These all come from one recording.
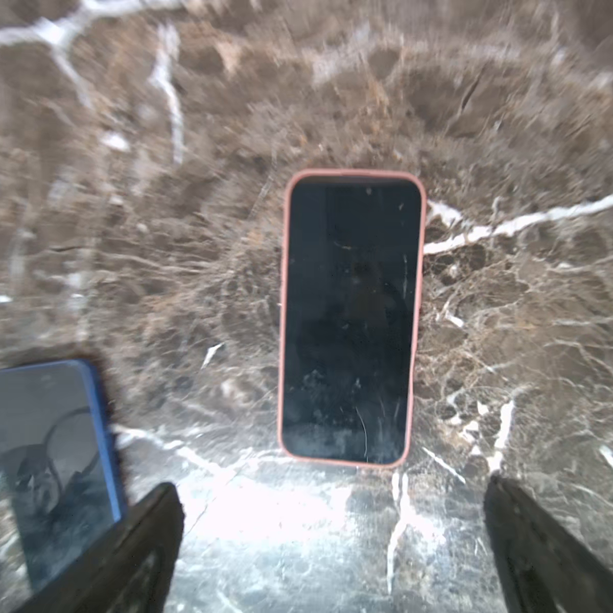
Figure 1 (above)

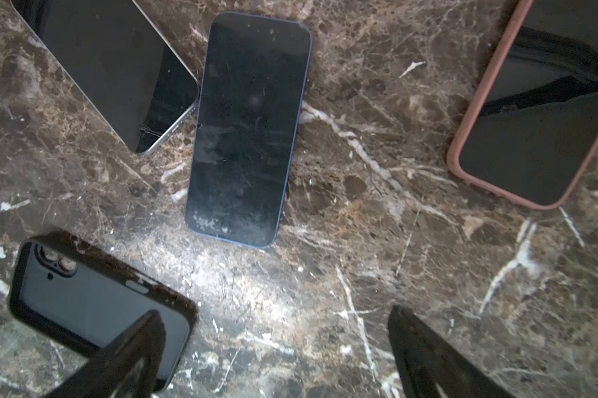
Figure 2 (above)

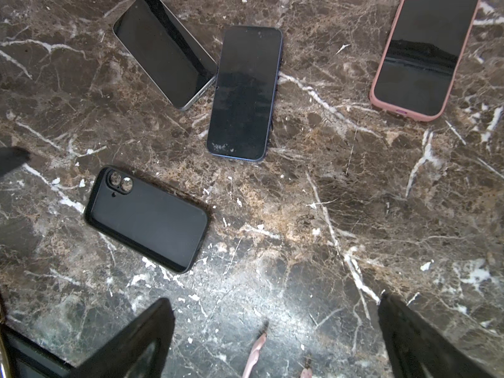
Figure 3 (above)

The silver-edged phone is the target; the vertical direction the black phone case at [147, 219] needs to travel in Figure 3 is up.
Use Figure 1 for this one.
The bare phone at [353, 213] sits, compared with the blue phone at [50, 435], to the right in the photo.
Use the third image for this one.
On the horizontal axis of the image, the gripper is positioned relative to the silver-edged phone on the right.
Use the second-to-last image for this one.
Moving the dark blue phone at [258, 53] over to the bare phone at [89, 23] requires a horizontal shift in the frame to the left.
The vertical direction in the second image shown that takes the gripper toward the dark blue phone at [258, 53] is up.
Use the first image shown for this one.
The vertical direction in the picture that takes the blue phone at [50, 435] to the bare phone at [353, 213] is up.
